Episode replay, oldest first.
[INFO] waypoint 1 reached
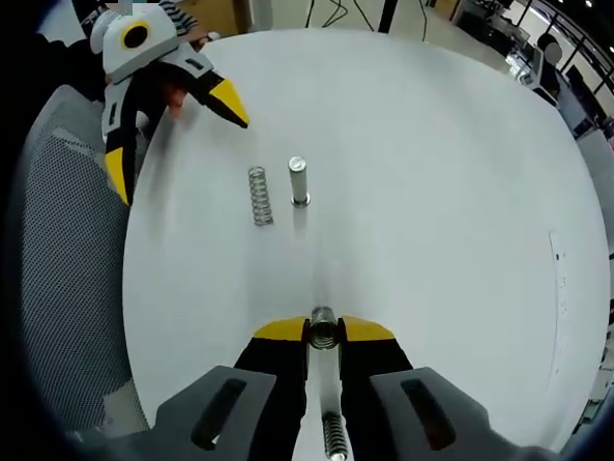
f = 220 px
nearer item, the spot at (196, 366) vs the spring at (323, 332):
the spring at (323, 332)
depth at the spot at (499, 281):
16.4 centimetres
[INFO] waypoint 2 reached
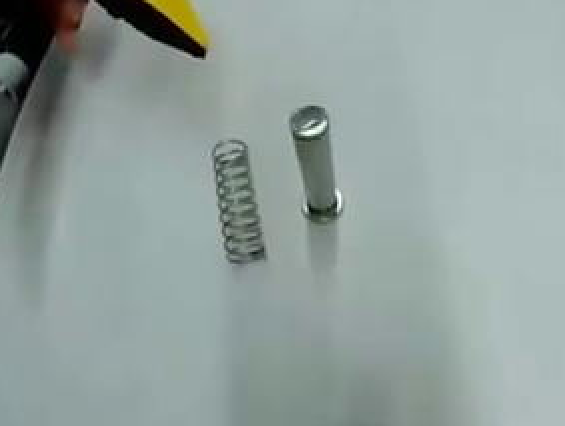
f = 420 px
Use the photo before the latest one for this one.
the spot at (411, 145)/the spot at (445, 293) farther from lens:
the spot at (411, 145)
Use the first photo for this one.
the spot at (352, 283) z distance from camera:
17.1 centimetres
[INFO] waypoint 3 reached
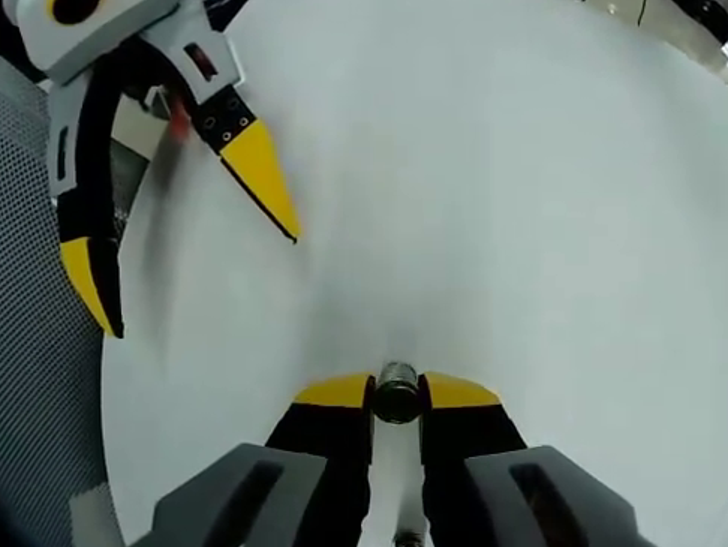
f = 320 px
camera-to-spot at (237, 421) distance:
14.5 centimetres
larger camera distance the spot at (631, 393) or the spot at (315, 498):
the spot at (631, 393)
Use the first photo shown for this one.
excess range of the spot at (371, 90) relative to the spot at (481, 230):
5.5 centimetres
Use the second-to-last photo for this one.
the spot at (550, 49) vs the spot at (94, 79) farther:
the spot at (94, 79)
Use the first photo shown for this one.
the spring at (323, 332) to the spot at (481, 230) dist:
19.8 centimetres
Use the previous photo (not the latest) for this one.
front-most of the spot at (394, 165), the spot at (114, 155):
the spot at (394, 165)
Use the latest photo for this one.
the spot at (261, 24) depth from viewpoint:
20.8 centimetres
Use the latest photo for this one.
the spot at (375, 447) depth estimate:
13.7 centimetres
